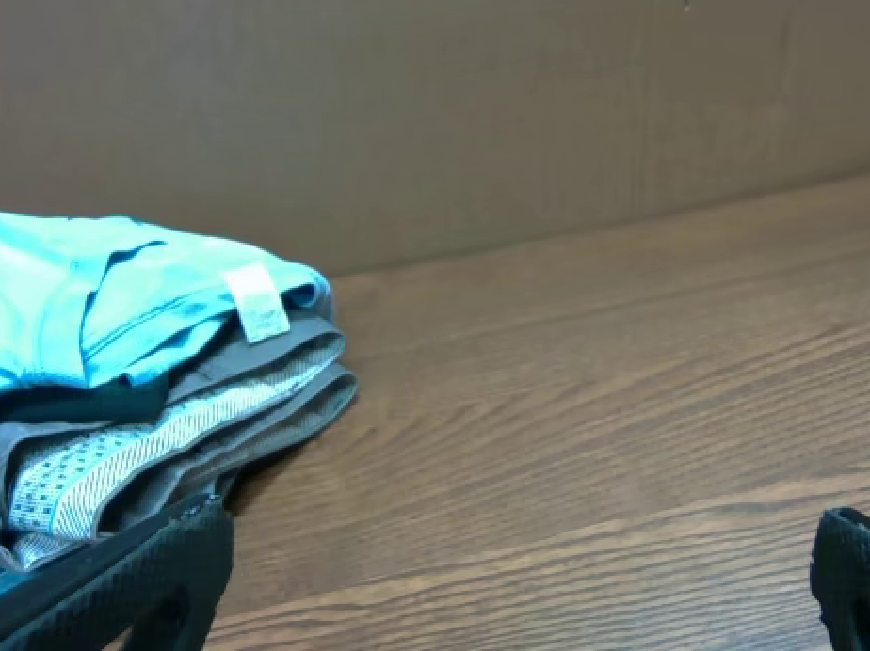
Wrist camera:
1. Need to know: does aligning with the label require a leftward move of the jaws? Return a boolean.
True
2. What forward distance along the approach axis separates the fingertips from the light blue garment seen at (76, 301) (centimetres)?
20.8cm
3. How far sideways must you move the gripper to be aligned with the light blue garment seen at (76, 301) (centimetres)?
Left by 22.9cm
4. How far does the hand need to go straight ahead to be even with the label (centimetres)?
27.3cm
